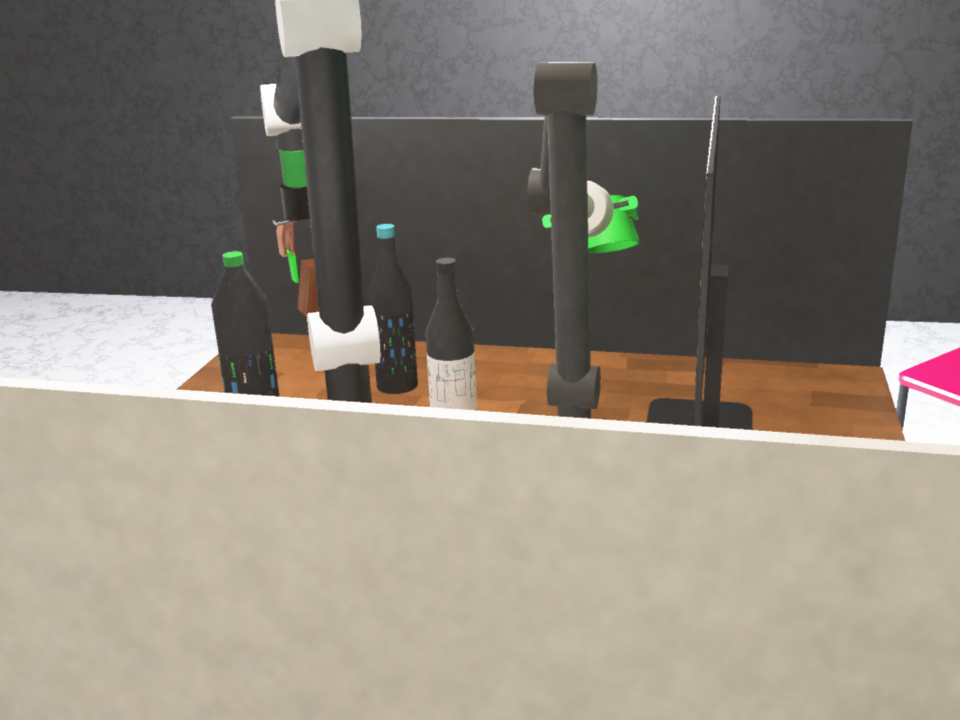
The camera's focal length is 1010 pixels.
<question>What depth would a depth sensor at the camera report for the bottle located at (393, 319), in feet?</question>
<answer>5.8 ft</answer>
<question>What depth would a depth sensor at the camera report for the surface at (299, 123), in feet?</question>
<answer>6.1 ft</answer>
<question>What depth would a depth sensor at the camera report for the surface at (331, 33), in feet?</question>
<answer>4.2 ft</answer>
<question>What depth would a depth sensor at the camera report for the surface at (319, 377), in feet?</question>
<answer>6.2 ft</answer>
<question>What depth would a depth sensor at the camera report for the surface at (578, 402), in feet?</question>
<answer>4.7 ft</answer>
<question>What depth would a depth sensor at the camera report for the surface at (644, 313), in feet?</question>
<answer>6.6 ft</answer>
